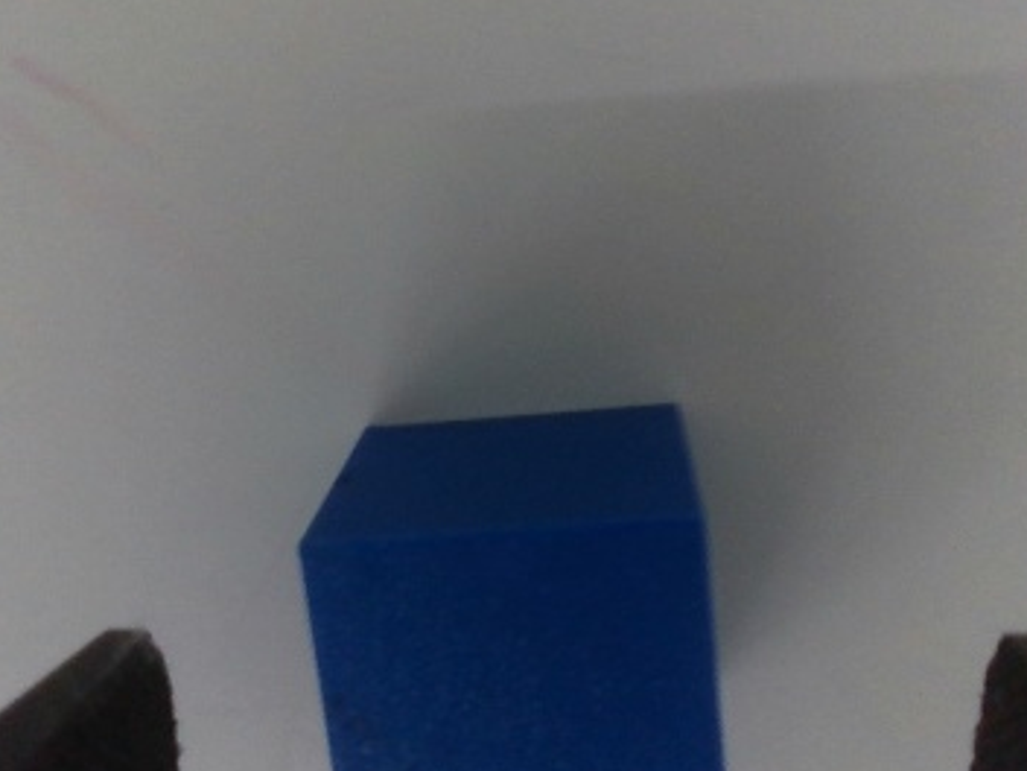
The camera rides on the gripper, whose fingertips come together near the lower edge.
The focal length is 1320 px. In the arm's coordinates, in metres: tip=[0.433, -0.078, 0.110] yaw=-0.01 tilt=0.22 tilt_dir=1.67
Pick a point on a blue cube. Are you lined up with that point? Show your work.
Blue cube: at (509, 591)
Spot straight below the gripper: (560, 606)
Gap right in the picture ≈ -0.006 m
Gap up in the picture ≈ 0.002 m
Picture right, in the arm's axes = (cos(yaw), sin(yaw)) = (cos(-0.01), sin(-0.01)) = (1.000, -0.010)
Picture up, in the arm's axes = (-sin(yaw), cos(yaw)) = (0.010, 1.000)
Move = gap right * picture right + gap up * picture up = -0.006 * (1.000, -0.010) + 0.002 * (0.010, 1.000) = (-0.006, 0.002) m
New position = tip + move = (0.433, -0.078) + (-0.006, 0.002) = (0.427, -0.076) m
Length of the move = sqrt((-0.006)^2 + 0.002^2) = 0.006 m
Lined up (within 0.02 m)? 0.006 < 0.02, so yes
